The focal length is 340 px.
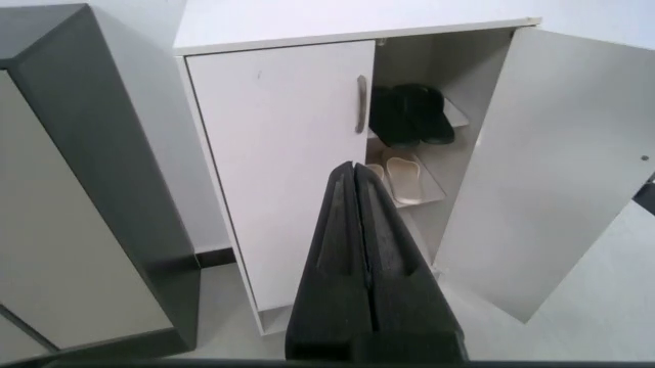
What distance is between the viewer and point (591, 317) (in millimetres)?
924

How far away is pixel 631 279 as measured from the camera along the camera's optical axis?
3.298 feet

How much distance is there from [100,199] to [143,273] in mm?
184

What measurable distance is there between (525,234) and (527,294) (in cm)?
15.9

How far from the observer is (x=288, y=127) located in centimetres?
48.5

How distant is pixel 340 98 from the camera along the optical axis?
1.561ft

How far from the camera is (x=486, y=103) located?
0.580m

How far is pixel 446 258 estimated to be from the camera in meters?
0.805

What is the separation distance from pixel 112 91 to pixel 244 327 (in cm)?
63.1

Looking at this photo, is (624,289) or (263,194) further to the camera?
(624,289)

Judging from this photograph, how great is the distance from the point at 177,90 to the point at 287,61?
354 mm

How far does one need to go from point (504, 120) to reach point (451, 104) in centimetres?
13.4

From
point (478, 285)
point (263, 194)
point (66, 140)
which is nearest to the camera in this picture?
point (66, 140)

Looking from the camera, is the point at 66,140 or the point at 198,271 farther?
the point at 198,271

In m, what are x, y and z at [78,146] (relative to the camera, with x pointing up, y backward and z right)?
(0.059, -0.457, -0.343)

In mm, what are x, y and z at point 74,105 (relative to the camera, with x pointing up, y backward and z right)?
(117, -462, -353)

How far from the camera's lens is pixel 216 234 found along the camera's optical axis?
941 millimetres

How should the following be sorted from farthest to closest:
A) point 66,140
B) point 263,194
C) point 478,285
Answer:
point 478,285, point 263,194, point 66,140

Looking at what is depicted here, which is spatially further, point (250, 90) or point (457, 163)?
point (457, 163)

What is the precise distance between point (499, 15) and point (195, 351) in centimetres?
93.3

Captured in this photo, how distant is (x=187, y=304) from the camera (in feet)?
2.726

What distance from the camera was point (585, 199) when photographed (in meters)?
0.543

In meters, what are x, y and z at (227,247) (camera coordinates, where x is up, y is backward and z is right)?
(-0.172, -0.978, -0.290)
